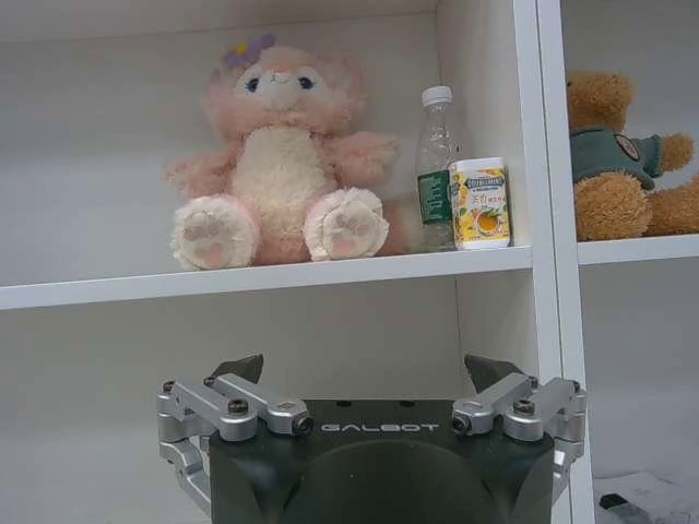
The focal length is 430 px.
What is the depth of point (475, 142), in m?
0.45
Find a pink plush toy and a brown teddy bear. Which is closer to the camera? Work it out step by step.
Pink plush toy: at (282, 197), depth ≈ 42.7 cm
Brown teddy bear: at (593, 104), depth ≈ 47.5 cm
Compare the depths: 42.7 < 47.5
Closer: pink plush toy
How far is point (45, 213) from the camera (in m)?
0.57
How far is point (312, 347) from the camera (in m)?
0.58
